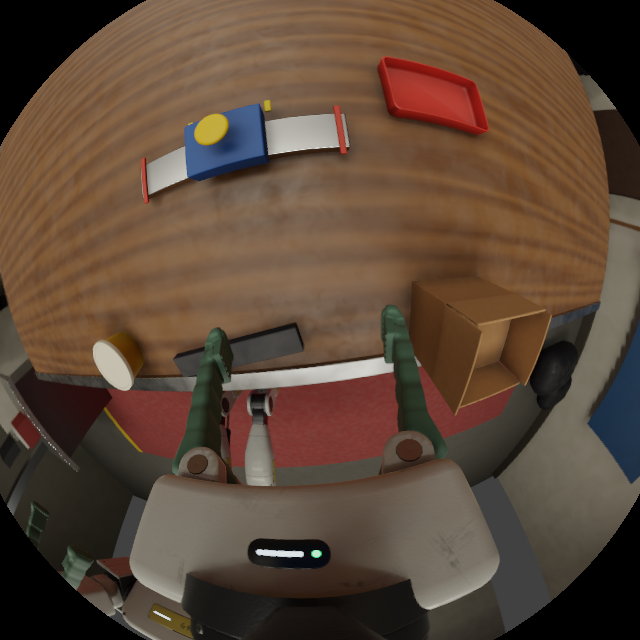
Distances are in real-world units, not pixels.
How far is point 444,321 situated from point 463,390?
7.7 centimetres

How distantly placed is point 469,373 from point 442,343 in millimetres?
56

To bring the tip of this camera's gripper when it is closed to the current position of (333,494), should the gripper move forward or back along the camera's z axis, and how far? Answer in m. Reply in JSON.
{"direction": "back", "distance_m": 0.133}

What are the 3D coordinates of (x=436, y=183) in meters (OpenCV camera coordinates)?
(0.160, -0.187, 0.231)

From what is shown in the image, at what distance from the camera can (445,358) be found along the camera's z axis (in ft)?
0.711

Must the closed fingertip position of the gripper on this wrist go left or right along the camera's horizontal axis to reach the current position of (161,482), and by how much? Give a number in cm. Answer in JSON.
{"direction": "left", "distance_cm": 3.7}

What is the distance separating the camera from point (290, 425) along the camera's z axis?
1.610m

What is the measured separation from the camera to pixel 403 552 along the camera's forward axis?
2.6 centimetres

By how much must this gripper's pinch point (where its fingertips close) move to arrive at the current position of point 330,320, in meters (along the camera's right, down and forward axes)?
(0.028, -0.010, 0.133)

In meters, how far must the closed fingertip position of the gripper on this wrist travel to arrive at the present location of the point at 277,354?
0.144

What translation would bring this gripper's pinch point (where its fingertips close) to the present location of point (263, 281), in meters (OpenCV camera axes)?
(-0.061, -0.062, 0.104)

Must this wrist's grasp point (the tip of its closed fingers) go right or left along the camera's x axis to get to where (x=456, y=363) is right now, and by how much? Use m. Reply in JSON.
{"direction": "right", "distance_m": 0.155}

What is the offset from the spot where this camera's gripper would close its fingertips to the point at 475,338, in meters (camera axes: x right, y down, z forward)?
(0.151, 0.006, -0.015)

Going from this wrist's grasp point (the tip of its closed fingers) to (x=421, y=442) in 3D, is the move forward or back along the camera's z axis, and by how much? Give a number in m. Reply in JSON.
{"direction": "back", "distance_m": 0.114}

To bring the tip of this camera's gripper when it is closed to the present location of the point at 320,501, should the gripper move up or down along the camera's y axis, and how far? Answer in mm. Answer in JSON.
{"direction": "down", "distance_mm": 34}

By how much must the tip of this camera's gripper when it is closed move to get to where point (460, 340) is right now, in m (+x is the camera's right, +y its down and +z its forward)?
(0.151, 0.009, 0.009)

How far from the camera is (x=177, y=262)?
0.257 m

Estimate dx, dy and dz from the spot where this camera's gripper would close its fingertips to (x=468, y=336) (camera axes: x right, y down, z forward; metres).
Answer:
(0.151, 0.004, -0.005)

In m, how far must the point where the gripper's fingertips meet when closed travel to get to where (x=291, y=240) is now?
0.140

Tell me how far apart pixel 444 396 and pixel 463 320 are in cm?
10.0
